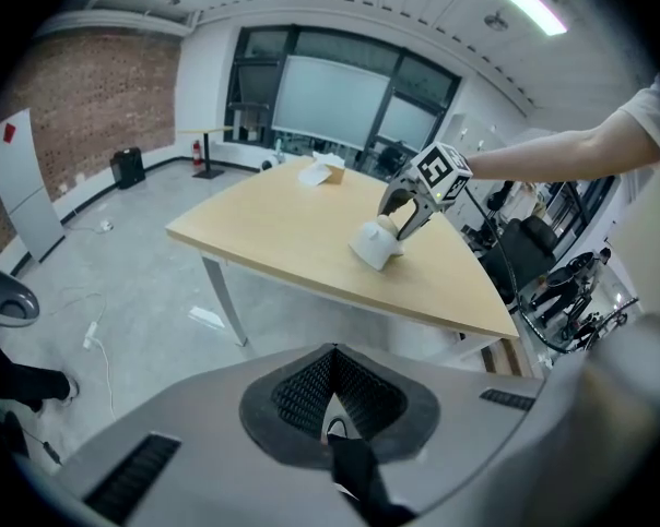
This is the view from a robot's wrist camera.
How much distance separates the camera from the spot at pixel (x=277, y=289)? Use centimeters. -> About 103.5 centimeters.
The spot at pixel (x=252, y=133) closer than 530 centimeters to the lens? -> Yes.
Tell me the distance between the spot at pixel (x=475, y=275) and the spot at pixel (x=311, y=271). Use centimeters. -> About 58.6 centimeters.
